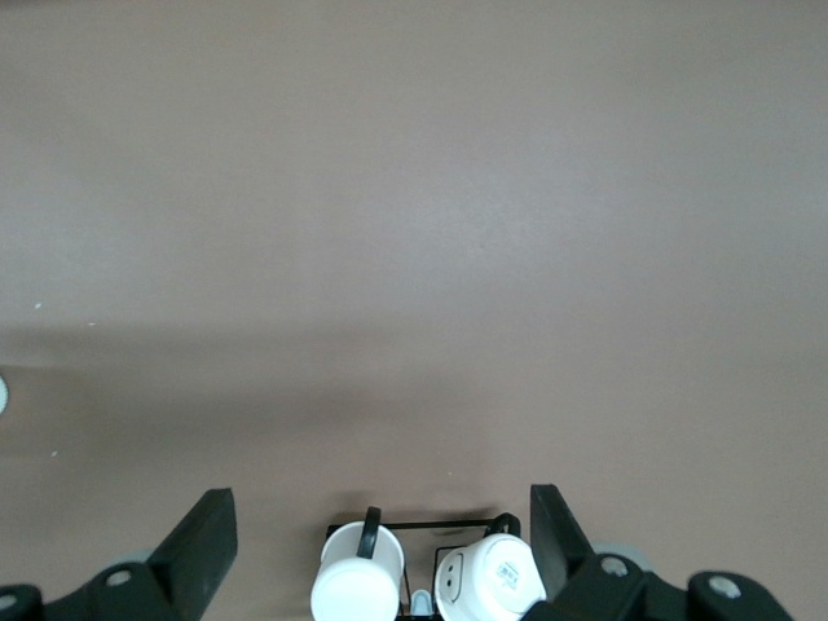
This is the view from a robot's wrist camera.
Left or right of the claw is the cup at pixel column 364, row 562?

left

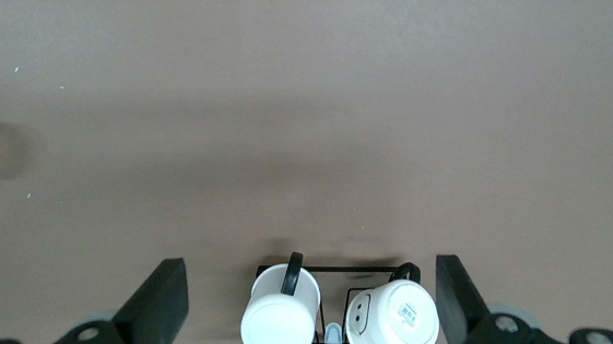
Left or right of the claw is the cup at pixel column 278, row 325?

left

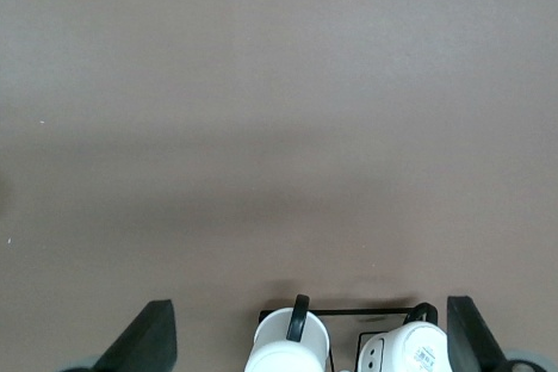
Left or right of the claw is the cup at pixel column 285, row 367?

left

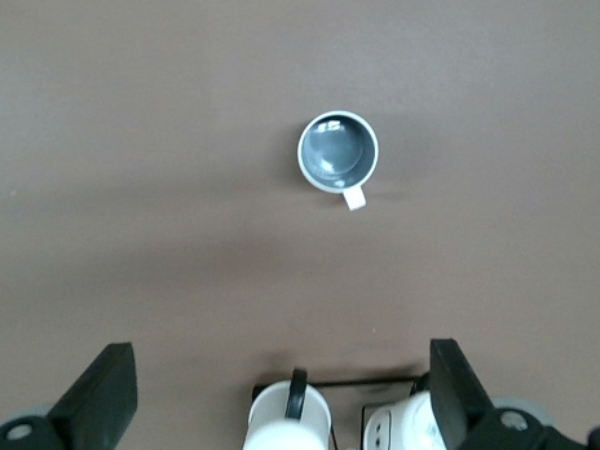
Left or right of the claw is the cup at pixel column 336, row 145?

right

